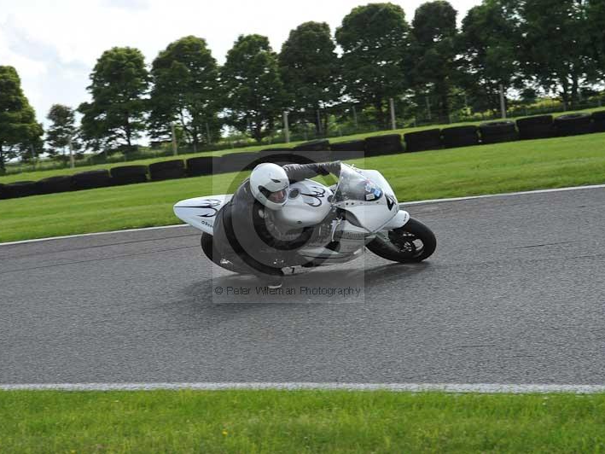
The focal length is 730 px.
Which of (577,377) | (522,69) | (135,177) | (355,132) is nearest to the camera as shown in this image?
(577,377)

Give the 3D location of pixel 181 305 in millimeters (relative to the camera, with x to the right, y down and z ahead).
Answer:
(-1116, 727, 6683)

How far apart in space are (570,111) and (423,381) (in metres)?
34.5

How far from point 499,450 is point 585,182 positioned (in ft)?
27.3

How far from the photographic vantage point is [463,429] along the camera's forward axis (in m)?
3.47

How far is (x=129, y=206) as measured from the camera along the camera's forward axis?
1593cm

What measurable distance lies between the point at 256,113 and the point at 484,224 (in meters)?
47.6

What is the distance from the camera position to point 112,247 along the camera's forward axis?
33.2ft

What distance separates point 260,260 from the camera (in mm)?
6752

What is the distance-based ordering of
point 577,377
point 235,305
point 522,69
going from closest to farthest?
1. point 577,377
2. point 235,305
3. point 522,69

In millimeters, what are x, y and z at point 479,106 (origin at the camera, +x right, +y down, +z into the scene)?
(10251, -6976, 42269)

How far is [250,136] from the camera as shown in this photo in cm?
5390

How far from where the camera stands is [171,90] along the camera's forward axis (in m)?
55.4

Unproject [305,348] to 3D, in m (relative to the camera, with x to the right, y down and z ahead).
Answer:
(0.02, 0.87, 5.18)

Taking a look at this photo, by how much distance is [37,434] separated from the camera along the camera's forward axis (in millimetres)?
3951

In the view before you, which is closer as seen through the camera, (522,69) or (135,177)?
(135,177)

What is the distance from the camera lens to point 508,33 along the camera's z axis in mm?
51509

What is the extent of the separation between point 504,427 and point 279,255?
3.53 meters

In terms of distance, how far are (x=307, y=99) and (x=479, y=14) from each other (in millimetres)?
13950

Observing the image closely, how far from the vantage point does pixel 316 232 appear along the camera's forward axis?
6.71 metres

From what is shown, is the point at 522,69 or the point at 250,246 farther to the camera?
the point at 522,69

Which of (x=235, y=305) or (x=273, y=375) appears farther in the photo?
(x=235, y=305)

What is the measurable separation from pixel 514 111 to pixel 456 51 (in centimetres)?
1646
